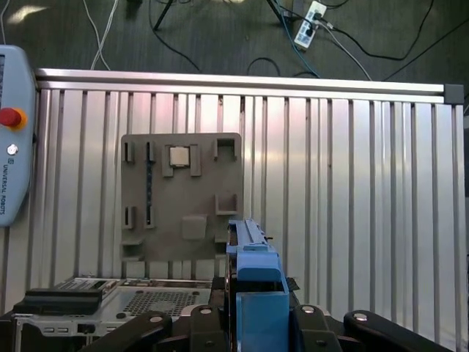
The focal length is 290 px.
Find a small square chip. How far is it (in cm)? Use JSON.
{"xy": [177, 155], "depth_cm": 49.3}
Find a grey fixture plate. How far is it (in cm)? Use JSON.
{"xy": [179, 193], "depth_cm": 49.8}
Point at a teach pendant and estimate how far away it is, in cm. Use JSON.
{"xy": [11, 147], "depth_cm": 46.3}
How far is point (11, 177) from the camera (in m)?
0.461
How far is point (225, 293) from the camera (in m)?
0.136
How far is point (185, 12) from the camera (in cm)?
138.7
